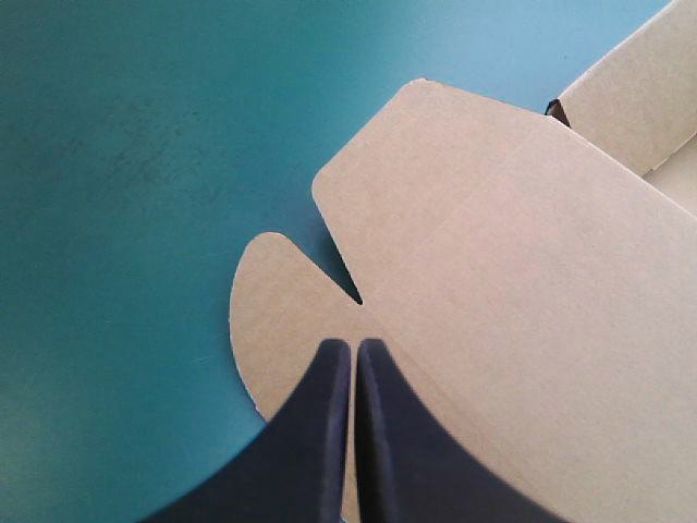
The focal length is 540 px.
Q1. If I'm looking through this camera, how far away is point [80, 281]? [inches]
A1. roughly 16.6 inches

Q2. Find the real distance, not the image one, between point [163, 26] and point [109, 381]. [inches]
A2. roughly 14.5 inches

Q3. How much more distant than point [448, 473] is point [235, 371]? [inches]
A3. roughly 12.4 inches

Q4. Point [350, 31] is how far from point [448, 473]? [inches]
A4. roughly 21.2 inches

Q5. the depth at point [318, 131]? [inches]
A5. roughly 19.4 inches

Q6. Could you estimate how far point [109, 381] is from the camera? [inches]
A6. roughly 15.1 inches

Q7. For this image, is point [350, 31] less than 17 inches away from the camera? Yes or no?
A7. no

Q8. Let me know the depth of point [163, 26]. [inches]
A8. roughly 22.2 inches

